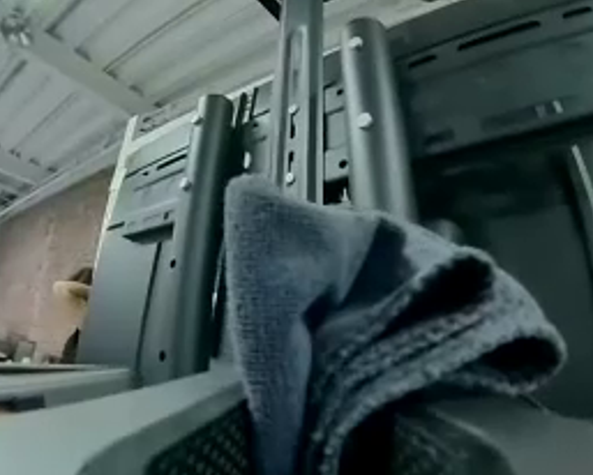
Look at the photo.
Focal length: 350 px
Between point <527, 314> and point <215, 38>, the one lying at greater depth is point <215, 38>.
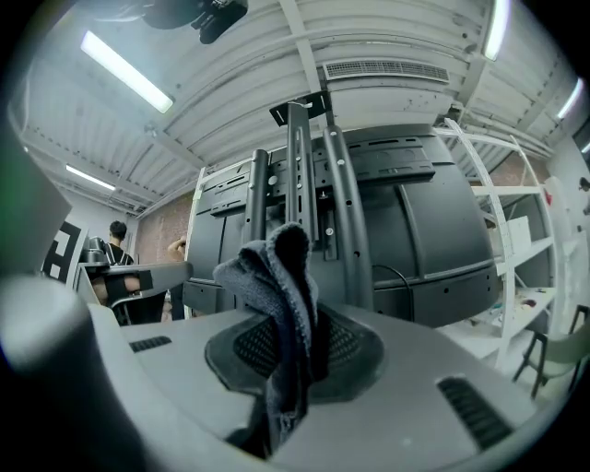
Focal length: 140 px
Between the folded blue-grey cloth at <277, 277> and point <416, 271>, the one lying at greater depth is point <416, 271>.
